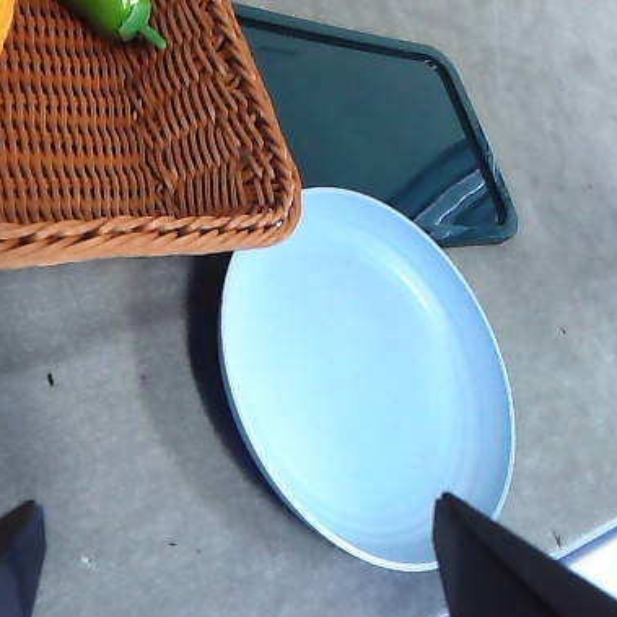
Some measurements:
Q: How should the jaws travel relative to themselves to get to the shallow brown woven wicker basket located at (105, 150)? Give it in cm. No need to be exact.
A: 7 cm left, then 3 cm up, then 25 cm forward
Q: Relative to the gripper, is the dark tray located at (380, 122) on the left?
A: no
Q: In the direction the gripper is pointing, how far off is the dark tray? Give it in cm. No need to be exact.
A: around 42 cm
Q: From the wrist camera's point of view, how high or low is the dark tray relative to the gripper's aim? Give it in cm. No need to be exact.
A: 3 cm up
